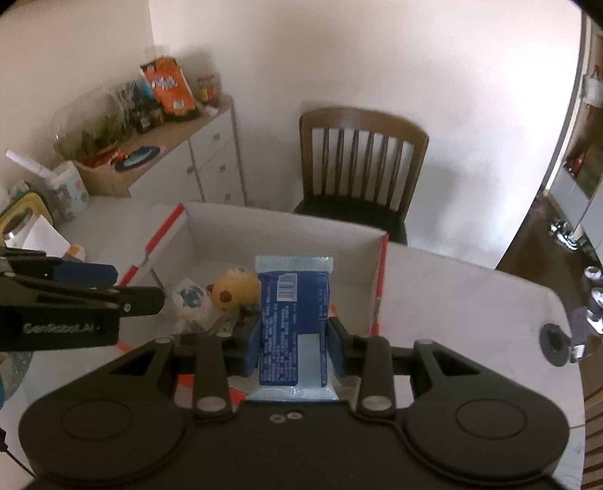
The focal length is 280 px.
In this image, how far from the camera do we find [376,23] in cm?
62.3

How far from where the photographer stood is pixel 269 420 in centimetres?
5.2

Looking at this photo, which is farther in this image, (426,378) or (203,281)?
(203,281)

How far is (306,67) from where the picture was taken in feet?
2.634

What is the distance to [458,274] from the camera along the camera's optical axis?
402 mm

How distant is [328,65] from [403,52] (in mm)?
255

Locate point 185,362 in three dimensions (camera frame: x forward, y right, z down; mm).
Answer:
(83, -36, 34)

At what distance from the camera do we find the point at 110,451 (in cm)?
3.4

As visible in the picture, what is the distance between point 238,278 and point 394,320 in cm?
21.1

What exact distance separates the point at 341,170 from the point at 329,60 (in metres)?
0.425

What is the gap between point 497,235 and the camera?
40.38 inches

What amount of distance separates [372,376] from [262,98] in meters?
1.079

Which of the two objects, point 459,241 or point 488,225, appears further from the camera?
point 459,241

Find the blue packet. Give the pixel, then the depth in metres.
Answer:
(294, 323), 0.140 metres

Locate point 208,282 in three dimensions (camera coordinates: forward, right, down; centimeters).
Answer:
(40.5, -13.0, 3.5)

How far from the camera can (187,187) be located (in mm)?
838

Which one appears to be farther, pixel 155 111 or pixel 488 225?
pixel 488 225

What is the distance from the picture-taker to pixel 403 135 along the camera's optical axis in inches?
32.59
